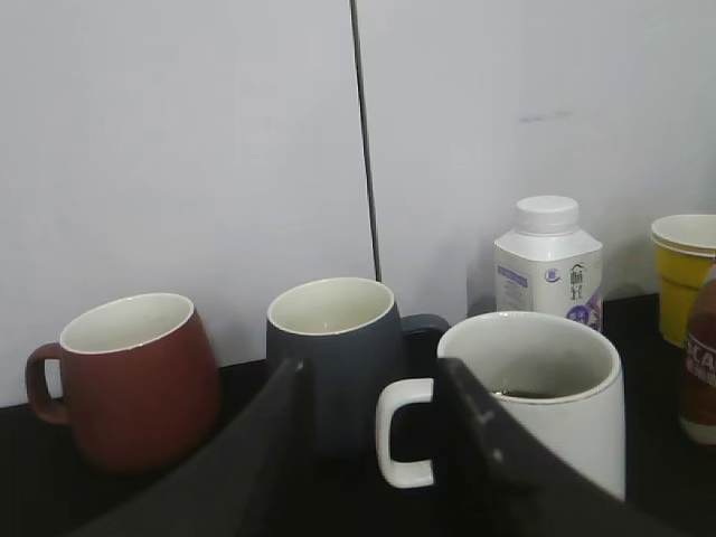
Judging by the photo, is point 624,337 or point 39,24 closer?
point 39,24

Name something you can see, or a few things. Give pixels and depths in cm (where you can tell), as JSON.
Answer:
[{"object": "brown-red mug", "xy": [129, 375], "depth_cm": 31.1}, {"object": "white mug", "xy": [538, 403]}, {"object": "grey mug", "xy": [337, 358], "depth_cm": 30.2}]

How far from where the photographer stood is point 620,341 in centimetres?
42.2

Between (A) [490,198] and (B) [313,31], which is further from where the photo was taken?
(A) [490,198]

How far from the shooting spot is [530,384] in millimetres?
266

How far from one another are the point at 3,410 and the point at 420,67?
0.399 metres

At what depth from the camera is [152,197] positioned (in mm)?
397

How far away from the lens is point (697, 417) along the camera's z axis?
0.998 feet

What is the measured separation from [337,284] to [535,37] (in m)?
0.239

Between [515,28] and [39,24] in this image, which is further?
[515,28]

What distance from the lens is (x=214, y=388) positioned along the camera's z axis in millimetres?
361

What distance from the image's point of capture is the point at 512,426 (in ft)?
0.287

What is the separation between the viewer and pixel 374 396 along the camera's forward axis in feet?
1.021

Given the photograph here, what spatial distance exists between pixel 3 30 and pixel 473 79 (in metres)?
0.319

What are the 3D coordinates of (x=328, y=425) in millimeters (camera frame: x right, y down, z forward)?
(-17, 99, 311)

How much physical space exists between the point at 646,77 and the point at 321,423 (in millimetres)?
367

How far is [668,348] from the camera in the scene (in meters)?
0.405

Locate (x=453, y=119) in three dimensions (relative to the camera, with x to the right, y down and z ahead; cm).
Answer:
(7.3, -10.0, 42.1)
